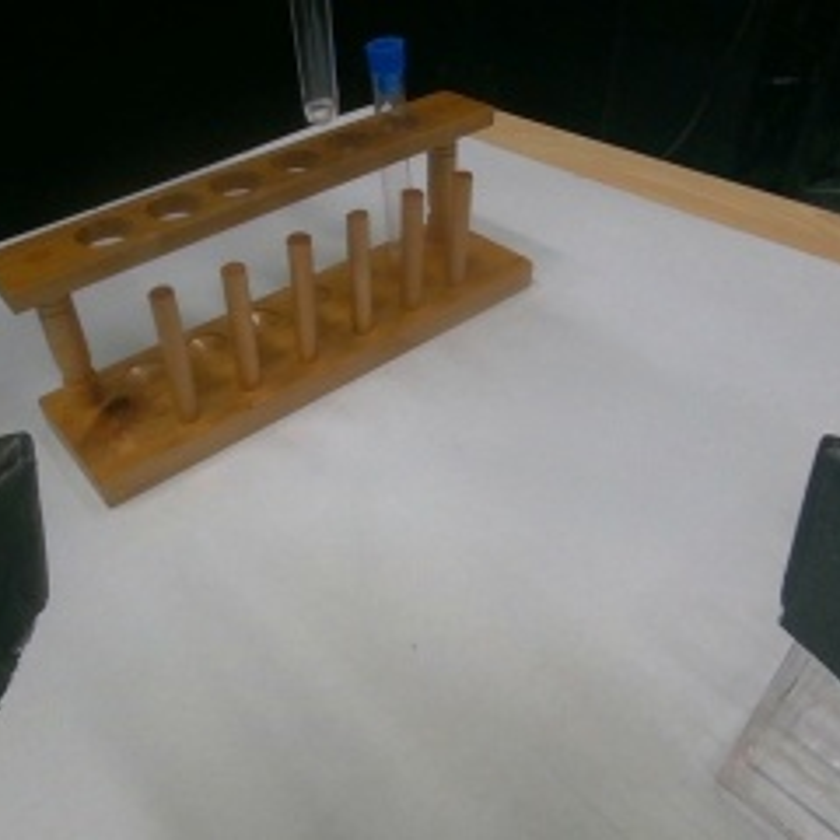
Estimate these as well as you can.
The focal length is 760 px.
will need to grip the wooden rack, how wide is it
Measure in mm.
105
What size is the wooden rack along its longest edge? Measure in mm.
198
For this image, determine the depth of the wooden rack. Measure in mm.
318
